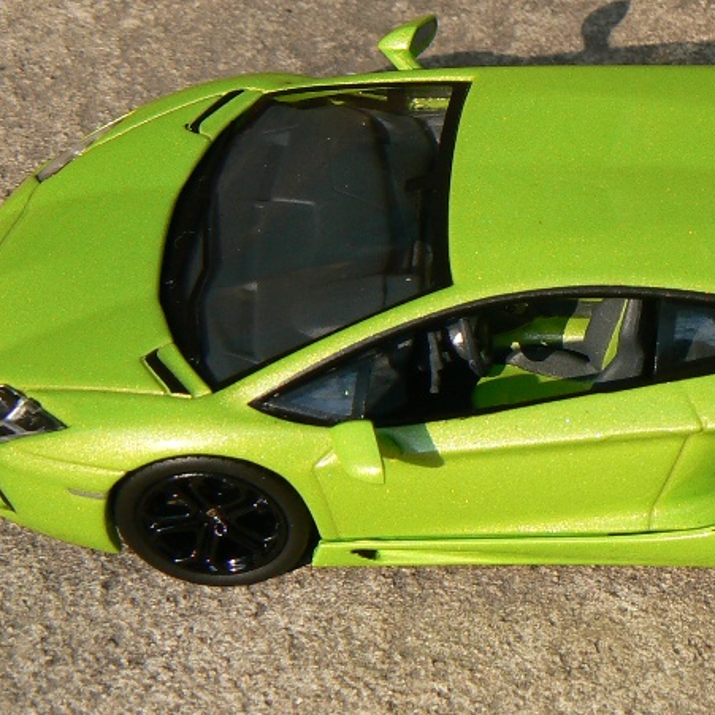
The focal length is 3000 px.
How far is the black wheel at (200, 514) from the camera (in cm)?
43.6
